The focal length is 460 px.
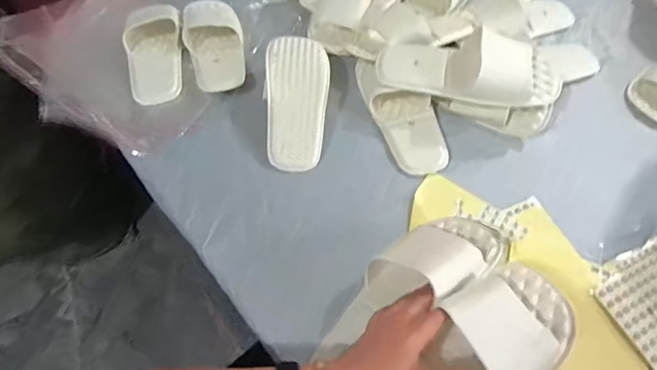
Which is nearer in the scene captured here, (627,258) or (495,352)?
(495,352)

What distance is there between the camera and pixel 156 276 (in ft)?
4.007

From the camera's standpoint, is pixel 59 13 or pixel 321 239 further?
pixel 59 13

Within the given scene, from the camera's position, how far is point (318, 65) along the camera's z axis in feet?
2.286

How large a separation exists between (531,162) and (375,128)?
23.7cm

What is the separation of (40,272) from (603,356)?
126.4 cm

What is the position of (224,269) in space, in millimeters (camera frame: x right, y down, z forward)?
(-133, 106, 592)

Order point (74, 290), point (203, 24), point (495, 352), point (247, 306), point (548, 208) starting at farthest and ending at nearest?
point (74, 290) > point (203, 24) > point (548, 208) > point (247, 306) > point (495, 352)

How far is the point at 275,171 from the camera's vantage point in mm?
648

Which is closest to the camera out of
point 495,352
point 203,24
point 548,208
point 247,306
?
point 495,352

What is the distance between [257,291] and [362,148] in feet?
0.827

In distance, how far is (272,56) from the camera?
0.692 metres

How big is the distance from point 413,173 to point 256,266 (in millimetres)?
257

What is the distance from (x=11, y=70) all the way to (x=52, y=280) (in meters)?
0.739

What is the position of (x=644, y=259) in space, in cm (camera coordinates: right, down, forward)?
(41.6, 9.7, 61.7)

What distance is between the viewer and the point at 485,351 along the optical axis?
17.86 inches

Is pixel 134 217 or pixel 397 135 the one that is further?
pixel 134 217

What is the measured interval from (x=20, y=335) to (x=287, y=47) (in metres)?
1.015

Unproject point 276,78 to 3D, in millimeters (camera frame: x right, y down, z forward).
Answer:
(-78, -160, 682)

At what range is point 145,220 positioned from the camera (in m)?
1.288

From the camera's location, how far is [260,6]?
81.5 centimetres

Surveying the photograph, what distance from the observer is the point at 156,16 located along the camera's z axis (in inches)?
29.55

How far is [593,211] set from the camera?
0.649 meters
